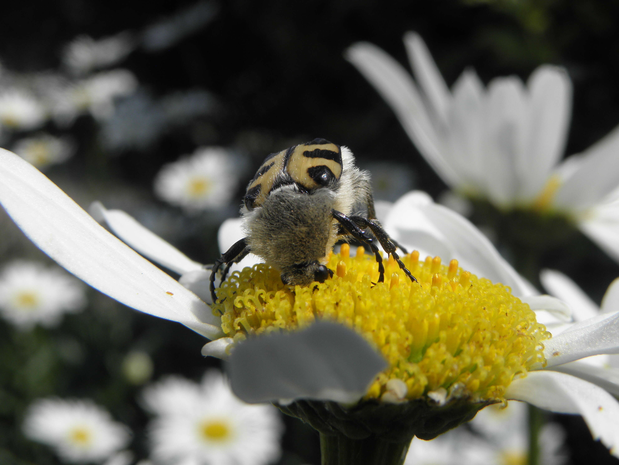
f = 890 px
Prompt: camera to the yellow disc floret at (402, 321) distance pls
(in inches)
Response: The yellow disc floret at (402, 321) sits about 2.2 inches away.

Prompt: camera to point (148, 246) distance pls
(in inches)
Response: Point (148, 246) sits about 2.7 inches away.

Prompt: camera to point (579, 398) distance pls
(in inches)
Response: Point (579, 398) sits about 2.1 inches away.

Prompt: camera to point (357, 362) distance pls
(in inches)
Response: Point (357, 362) sits about 1.8 inches away.

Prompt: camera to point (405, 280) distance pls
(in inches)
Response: Point (405, 280) sits about 2.4 inches away.

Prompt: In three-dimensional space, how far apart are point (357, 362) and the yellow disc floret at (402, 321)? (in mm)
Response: 11 millimeters or so.

